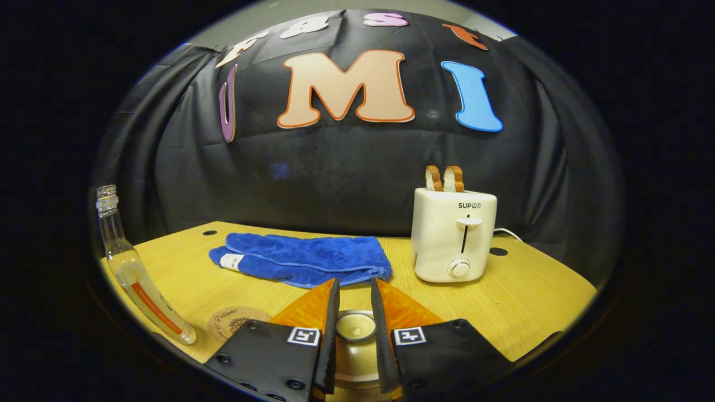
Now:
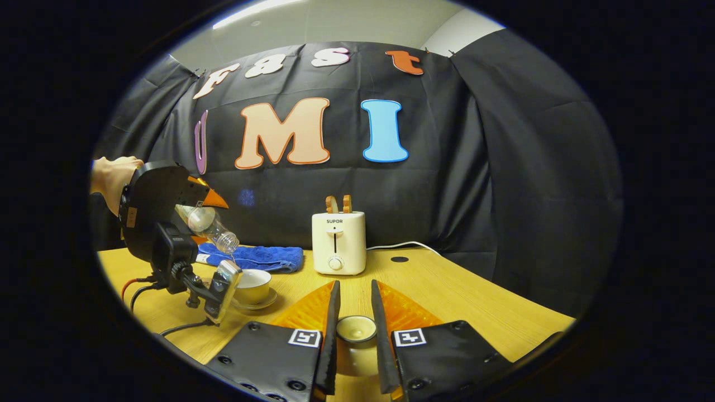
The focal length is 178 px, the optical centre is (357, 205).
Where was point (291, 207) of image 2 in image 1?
[360, 179]
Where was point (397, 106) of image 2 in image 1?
[480, 73]
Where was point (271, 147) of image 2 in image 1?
[331, 99]
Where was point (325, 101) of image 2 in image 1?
[398, 55]
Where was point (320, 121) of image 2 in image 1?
[397, 74]
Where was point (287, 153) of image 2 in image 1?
[356, 107]
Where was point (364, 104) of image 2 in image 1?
[444, 64]
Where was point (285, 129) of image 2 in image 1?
[350, 80]
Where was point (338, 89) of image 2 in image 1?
[409, 46]
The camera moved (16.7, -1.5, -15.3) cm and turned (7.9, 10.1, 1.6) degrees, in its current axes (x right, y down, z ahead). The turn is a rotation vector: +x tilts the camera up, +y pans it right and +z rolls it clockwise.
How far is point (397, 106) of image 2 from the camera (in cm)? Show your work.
Match in image 1: (480, 73)
Lens distortion: too large to triangulate
Depth by eye ~ 60.2 cm
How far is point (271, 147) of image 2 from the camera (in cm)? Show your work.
Match in image 1: (331, 99)
Lens distortion: too large to triangulate
Depth by eye ~ 56.3 cm
